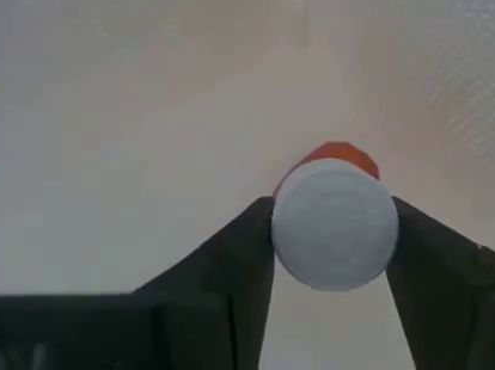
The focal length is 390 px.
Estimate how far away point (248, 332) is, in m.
0.07
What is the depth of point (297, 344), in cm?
17.7
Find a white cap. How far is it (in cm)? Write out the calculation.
Location: (335, 227)
Edges: (274, 248), (389, 192)
Apparent size = sqrt((389 - 274)^2 + (248 - 192)^2) = 128 px
Physical size: about 3.0 cm
Depth = focal length * physical size / apparent size = 390 * 3.0 / 128 = 9.1 cm
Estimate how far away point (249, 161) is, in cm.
18.9
